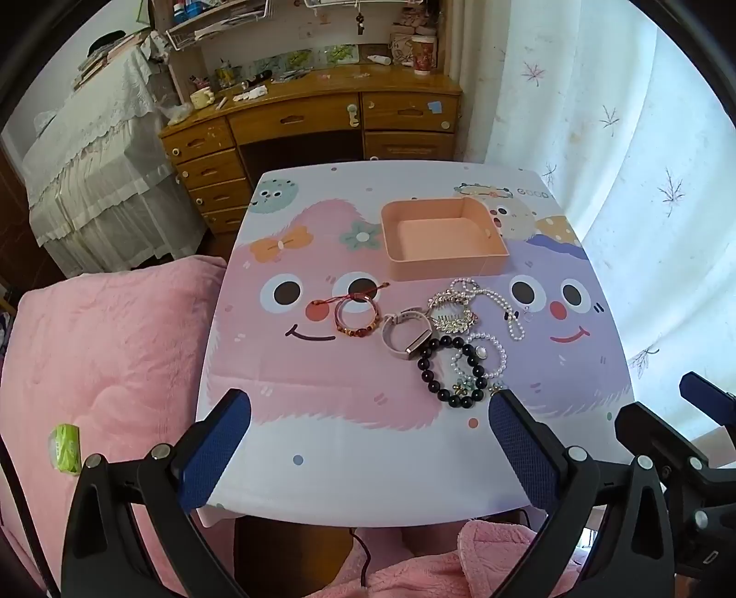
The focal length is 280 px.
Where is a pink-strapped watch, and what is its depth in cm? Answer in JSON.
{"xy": [392, 320], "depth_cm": 37.4}
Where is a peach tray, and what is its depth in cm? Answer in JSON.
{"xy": [451, 237], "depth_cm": 44.5}
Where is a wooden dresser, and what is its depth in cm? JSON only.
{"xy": [387, 113], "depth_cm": 80.4}
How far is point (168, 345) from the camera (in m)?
0.537
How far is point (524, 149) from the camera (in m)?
0.548
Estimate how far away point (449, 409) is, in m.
0.318
